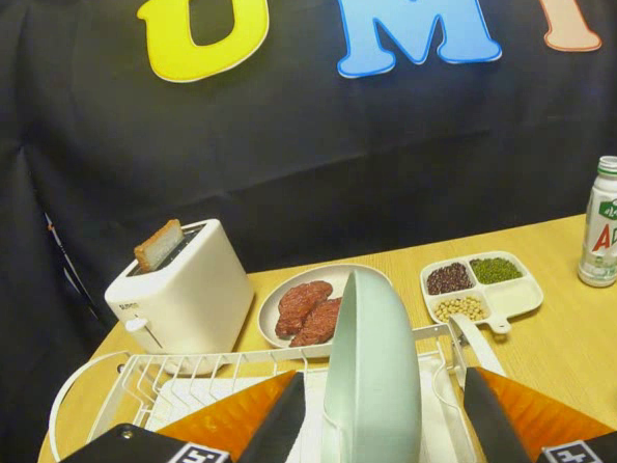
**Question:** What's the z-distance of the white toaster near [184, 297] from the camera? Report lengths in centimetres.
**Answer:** 36.6 centimetres

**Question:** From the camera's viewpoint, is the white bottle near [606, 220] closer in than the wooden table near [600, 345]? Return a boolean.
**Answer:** False

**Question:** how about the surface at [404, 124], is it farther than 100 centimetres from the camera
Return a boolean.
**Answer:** False

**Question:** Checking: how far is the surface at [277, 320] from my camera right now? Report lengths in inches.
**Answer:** 17.7 inches

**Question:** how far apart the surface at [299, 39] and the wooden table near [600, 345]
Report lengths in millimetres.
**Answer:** 744 millimetres

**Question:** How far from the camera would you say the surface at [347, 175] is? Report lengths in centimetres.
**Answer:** 66.1 centimetres

